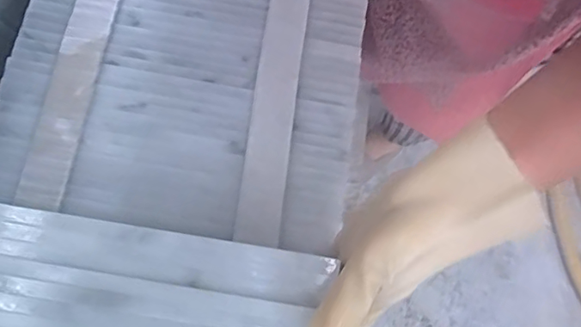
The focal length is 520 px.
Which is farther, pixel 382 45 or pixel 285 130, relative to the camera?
pixel 382 45

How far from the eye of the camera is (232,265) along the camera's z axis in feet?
1.042

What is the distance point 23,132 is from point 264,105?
201 millimetres

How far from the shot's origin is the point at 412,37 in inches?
23.10

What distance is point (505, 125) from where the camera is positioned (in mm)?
304

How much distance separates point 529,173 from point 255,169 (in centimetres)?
22.2

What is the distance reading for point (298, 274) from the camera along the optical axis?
0.314 meters

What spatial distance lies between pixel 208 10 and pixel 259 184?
172 millimetres

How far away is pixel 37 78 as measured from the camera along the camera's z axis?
45.0 centimetres

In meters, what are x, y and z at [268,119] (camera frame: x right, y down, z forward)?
(-0.019, -0.038, 0.446)

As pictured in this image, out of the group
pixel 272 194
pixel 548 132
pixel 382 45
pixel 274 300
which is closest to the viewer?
pixel 548 132

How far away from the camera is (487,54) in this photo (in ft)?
1.577

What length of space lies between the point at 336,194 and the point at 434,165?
0.144m

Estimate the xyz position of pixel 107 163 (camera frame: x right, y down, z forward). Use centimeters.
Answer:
(-15.1, 0.0, 43.5)

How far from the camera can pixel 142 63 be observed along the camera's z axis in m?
0.460

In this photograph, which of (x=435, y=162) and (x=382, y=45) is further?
(x=382, y=45)

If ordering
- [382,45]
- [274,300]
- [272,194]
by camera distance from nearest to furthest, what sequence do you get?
[274,300]
[272,194]
[382,45]

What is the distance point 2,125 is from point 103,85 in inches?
3.48

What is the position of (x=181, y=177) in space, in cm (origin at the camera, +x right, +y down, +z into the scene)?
(-9.0, 1.1, 43.6)

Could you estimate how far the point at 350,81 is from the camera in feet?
1.513

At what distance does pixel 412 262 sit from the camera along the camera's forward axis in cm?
29.3

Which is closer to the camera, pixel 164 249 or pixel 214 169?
pixel 164 249

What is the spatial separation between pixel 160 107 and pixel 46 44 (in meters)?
0.116
